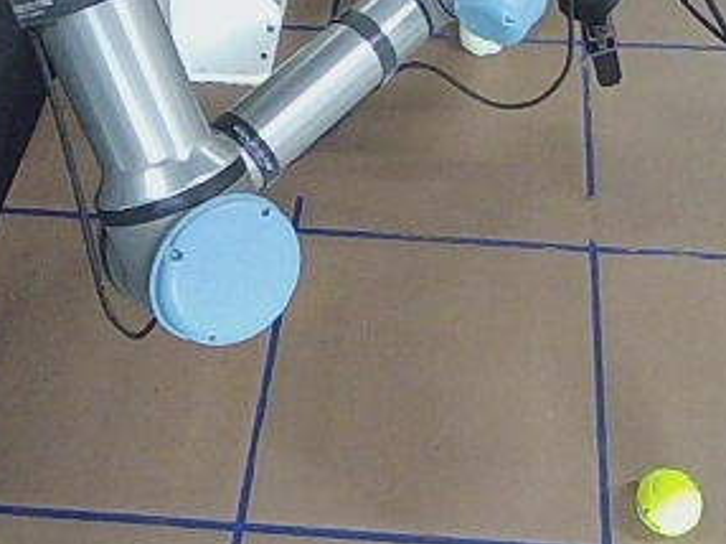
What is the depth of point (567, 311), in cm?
118.2
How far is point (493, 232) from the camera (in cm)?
125.0
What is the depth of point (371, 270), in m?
1.216
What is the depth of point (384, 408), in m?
1.099
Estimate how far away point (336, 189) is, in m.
1.298
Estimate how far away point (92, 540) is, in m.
1.010
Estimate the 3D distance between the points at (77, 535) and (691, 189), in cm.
89.1
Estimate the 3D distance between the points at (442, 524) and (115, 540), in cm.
35.4
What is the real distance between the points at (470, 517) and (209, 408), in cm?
33.0
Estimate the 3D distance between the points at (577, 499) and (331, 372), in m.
0.323
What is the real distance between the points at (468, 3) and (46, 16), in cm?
37.8
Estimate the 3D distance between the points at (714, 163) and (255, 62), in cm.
69.5
